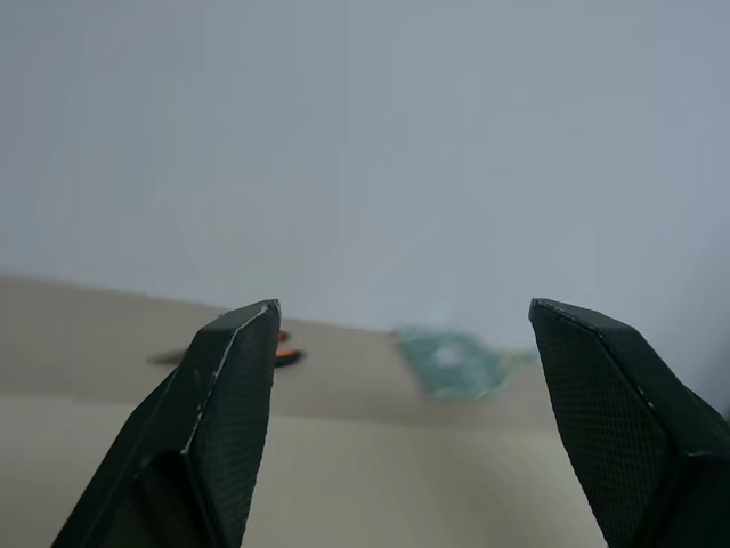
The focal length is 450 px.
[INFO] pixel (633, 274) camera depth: 0.792 meters
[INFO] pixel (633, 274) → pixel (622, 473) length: 0.847 meters
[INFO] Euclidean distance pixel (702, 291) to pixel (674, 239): 0.151 meters
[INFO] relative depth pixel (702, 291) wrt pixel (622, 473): 0.787 meters
